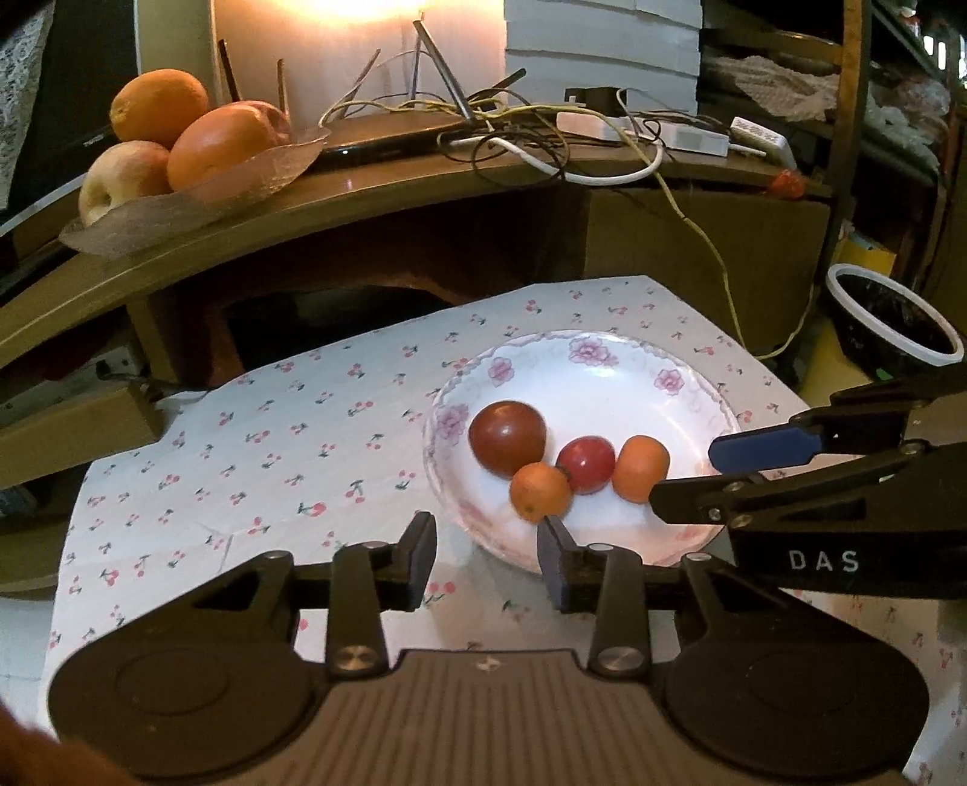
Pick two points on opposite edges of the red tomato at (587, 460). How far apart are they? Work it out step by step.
True size ~ 2.9 cm
Edge pixels: (574, 440), (604, 486)
Apparent size = sqrt((604 - 574)**2 + (486 - 440)**2) = 55 px
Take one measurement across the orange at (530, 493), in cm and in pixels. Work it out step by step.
True size ~ 2.9 cm
Edge pixels: (510, 500), (567, 483)
Apparent size = sqrt((567 - 510)**2 + (500 - 483)**2) = 59 px
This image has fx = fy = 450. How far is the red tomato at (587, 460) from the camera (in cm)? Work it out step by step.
Depth = focal length * true size / apparent size = 450 * 2.9 / 55 = 23.7 cm
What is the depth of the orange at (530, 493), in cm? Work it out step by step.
Depth = focal length * true size / apparent size = 450 * 2.9 / 59 = 22.1 cm
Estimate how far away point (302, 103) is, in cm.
50.6
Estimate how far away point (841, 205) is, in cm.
47.3
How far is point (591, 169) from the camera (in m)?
0.345
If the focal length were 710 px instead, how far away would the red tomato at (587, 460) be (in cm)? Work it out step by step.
Depth = focal length * true size / apparent size = 710 * 2.9 / 55 = 37.4 cm
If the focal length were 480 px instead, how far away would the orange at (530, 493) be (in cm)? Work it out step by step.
Depth = focal length * true size / apparent size = 480 * 2.9 / 59 = 23.6 cm
